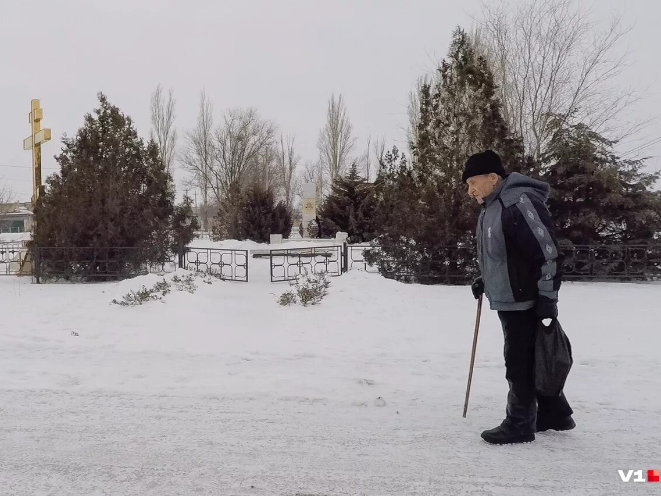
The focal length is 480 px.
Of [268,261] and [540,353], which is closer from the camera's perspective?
[540,353]

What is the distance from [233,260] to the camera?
40.1ft

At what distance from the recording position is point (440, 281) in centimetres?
1075

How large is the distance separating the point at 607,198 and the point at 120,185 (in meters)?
11.3

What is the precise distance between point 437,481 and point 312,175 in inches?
2297

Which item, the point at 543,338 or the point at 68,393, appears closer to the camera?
the point at 543,338

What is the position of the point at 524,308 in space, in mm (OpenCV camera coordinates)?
(1227, 382, 3029)

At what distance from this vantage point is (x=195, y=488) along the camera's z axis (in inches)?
106

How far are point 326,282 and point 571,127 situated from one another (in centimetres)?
788

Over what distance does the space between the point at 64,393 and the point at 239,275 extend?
339 inches

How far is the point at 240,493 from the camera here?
104 inches

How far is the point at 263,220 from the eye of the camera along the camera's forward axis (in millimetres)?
26721

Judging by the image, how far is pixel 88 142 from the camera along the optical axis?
11.7 meters

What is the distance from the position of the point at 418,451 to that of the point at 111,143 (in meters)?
11.1

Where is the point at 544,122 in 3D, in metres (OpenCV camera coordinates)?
(6.21, -3.63, 13.91)

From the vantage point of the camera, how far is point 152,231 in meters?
11.6

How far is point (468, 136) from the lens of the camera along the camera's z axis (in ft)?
35.3

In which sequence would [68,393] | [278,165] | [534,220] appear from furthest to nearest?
[278,165]
[68,393]
[534,220]

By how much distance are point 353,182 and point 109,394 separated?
25.8 m

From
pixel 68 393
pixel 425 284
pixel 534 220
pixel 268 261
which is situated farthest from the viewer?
pixel 268 261

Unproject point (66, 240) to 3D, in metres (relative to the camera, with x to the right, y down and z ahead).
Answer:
(-6.21, -0.18, 11.19)

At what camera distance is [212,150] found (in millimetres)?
40733

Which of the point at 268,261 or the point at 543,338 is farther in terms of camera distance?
the point at 268,261
